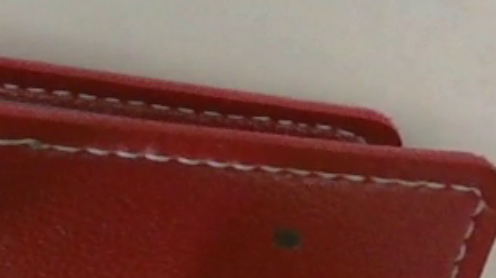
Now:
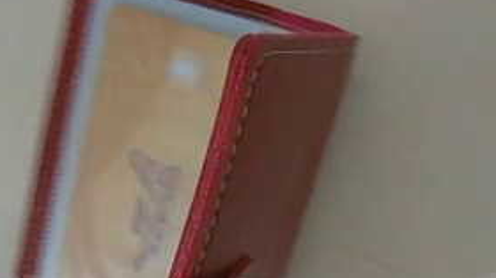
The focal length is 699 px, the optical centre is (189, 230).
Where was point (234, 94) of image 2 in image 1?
moved
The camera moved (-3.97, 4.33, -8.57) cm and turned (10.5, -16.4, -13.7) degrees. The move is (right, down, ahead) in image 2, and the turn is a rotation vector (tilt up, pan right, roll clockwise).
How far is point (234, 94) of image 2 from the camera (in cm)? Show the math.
Same point in image 1: it moved, so can't triangulate
Estimated depth ~ 11.2 cm
